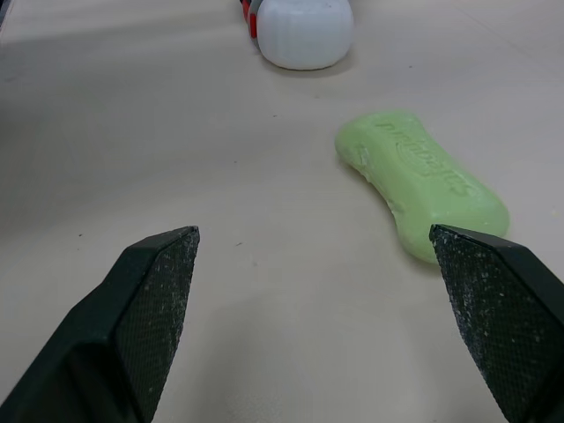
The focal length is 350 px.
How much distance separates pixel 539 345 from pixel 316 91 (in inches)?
7.85

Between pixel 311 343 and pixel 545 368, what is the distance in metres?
0.077

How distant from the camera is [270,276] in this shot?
142mm

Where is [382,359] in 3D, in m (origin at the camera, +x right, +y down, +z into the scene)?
(0.034, 0.051, 0.119)

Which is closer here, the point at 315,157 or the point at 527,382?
the point at 527,382

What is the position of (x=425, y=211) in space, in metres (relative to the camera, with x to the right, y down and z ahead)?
(0.057, 0.000, 0.138)

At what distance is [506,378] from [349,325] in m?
0.064

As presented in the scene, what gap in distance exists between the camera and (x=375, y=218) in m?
0.164

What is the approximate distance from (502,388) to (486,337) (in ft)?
0.034

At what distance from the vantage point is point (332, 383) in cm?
11.7

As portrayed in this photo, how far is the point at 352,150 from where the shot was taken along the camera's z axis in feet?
0.552

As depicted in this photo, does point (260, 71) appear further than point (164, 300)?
Yes

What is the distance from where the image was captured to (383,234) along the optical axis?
0.159m

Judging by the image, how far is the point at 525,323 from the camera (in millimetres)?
64

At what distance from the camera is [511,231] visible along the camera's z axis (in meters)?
0.157

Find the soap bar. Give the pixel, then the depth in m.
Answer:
(424, 181), 0.144 m

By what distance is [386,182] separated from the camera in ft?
0.508

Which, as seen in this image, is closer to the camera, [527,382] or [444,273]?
[527,382]
